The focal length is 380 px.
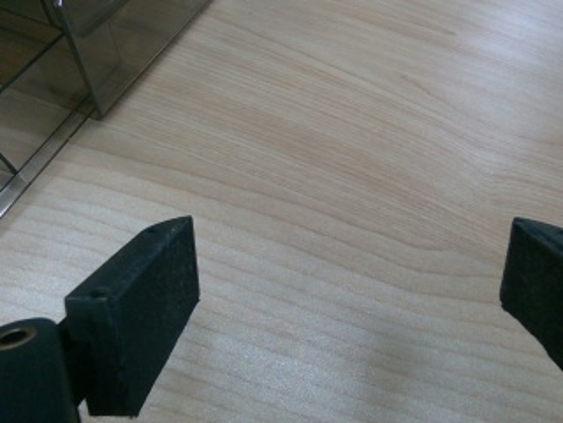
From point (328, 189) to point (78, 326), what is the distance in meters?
0.107

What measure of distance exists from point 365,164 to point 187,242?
97 millimetres

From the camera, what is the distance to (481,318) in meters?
0.132

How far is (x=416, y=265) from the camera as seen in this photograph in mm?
140

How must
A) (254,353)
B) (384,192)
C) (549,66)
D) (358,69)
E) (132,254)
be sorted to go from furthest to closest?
(549,66) → (358,69) → (384,192) → (254,353) → (132,254)

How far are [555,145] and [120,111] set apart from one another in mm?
207

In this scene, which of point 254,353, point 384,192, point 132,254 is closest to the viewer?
point 132,254

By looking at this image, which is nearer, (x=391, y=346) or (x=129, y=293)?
(x=129, y=293)

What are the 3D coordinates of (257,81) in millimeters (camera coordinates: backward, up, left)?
(-182, 61, 11)

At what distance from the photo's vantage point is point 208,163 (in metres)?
0.155

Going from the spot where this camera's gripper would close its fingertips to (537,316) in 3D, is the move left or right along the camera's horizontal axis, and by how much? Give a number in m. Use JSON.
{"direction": "right", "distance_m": 0.039}

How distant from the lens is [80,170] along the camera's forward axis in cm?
14.7

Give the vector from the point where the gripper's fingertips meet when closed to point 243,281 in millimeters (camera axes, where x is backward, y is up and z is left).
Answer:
(-20, -15, 32)

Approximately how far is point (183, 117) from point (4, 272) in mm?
84

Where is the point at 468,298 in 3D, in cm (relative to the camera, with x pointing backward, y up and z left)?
(-13.5, -3.2, -6.9)

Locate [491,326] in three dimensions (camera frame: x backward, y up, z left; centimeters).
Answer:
(-13.0, -4.1, -7.5)

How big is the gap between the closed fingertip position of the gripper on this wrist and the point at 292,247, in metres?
0.032

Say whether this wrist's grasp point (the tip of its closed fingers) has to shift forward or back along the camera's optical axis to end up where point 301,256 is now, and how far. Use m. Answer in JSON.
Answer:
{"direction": "forward", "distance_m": 0.027}

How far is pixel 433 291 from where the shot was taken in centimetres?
13.5

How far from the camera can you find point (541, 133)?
187 mm

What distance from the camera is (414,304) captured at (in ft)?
0.433

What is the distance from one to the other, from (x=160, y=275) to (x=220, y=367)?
0.052 metres

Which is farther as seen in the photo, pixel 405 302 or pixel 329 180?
pixel 329 180

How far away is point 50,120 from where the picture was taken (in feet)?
0.512

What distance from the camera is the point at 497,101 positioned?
0.196 m

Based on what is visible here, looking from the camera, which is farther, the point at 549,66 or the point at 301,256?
the point at 549,66

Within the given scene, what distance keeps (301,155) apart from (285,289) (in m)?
0.059
